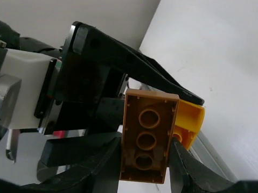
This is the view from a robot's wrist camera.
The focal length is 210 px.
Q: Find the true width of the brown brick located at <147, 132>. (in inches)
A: ~1.2 inches
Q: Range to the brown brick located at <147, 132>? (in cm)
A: ~13.0 centimeters
